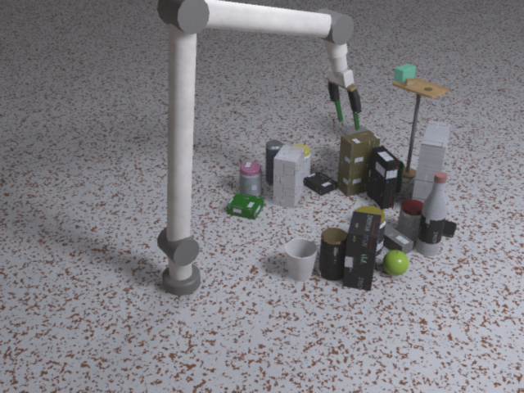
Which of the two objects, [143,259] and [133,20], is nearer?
[143,259]

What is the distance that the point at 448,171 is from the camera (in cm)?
192.3

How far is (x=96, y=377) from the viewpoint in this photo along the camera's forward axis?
1.22 metres

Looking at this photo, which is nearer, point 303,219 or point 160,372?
point 160,372

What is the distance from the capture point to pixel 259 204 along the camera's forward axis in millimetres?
1708

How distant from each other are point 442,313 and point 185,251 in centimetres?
61.3

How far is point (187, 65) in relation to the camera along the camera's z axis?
45.97 inches

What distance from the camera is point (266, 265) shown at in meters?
1.52

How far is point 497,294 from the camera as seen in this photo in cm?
143.0

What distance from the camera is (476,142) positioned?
6.861ft

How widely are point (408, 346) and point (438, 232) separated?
0.35 metres

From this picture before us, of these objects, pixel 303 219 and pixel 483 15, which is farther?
pixel 483 15

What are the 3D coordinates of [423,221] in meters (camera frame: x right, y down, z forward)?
(0.412, 0.064, 1.513)

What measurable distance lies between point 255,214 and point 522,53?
189.3cm

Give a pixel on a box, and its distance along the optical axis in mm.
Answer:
(382,178), 1688 mm

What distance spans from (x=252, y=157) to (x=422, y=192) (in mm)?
601

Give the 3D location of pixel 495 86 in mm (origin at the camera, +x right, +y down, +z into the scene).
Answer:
(995, -469, 2526)

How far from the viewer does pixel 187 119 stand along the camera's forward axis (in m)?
1.22
